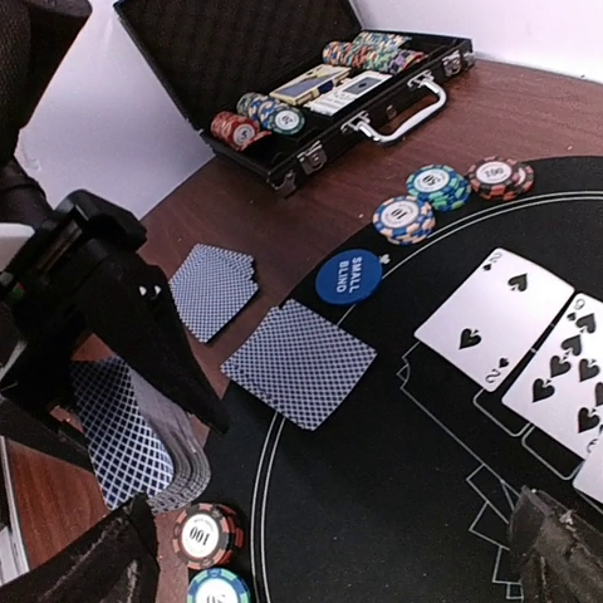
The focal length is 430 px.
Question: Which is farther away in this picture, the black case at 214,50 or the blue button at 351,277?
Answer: The more distant is the black case.

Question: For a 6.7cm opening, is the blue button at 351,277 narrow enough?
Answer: Yes.

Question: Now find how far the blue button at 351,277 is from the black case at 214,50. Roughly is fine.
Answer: Approximately 39cm.

